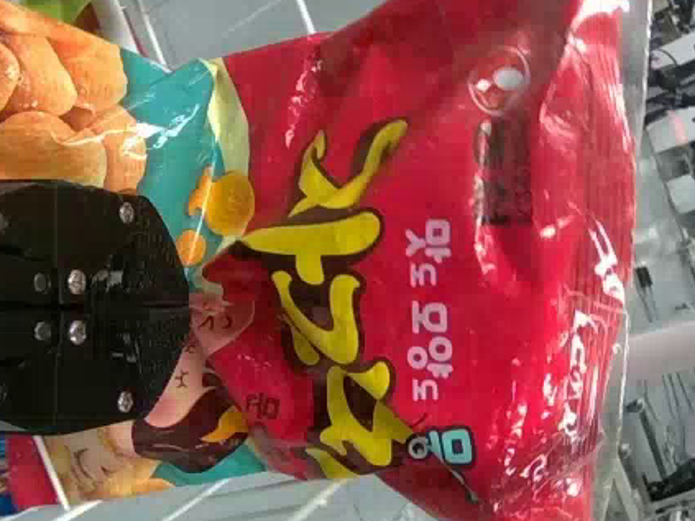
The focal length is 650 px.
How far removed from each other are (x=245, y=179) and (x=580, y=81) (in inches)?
3.97

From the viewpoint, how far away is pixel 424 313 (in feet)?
0.508

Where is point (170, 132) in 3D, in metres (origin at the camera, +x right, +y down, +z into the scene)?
(-0.054, -0.039, 0.207)

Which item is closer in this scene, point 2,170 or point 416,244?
point 416,244

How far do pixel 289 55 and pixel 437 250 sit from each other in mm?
82

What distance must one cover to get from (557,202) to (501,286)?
0.92 inches

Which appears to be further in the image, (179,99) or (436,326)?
(179,99)

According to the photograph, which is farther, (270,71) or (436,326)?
(270,71)

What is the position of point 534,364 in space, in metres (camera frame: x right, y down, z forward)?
(0.045, 0.025, 0.153)

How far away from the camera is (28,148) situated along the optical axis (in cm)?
19.9

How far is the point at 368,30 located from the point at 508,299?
0.275ft

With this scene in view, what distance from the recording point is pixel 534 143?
14.6 cm

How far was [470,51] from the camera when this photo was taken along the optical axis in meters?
0.160

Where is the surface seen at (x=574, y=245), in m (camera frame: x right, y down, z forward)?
(0.054, -0.004, 0.152)

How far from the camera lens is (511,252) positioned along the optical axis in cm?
15.1

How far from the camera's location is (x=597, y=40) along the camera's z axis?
0.144 m

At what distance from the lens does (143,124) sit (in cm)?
20.6

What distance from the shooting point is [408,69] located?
0.565 feet

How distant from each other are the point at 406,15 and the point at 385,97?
0.022 metres

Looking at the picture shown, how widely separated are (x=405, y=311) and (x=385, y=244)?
0.017 metres

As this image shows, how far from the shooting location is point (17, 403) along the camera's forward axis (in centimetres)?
12.0
